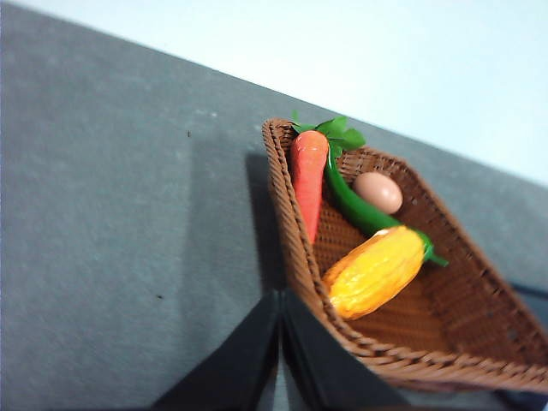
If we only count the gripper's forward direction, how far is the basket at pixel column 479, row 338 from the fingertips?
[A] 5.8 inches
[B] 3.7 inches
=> [A]
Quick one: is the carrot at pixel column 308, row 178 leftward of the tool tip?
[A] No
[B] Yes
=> [A]
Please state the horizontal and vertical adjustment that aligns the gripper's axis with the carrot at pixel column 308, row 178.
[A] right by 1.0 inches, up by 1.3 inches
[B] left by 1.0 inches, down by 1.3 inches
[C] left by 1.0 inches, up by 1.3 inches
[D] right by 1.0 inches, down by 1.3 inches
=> [D]
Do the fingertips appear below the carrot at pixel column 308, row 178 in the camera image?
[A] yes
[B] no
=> [A]
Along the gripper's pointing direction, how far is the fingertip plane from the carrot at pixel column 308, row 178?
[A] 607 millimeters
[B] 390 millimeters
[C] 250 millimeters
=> [C]
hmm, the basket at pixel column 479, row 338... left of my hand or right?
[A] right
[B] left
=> [A]
